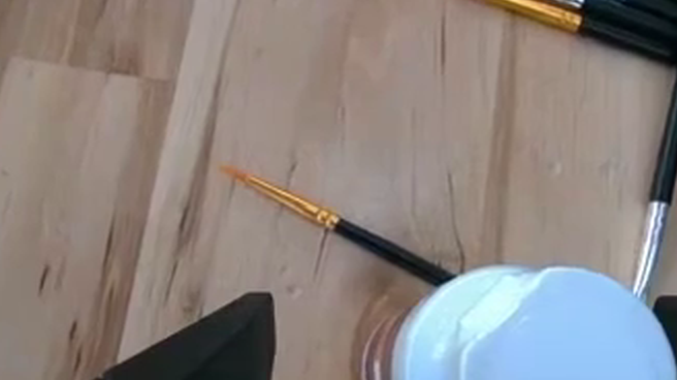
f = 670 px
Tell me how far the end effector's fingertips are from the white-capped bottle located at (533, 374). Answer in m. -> The gap between the jaw tips and the white-capped bottle located at (533, 374) is about 0.03m.
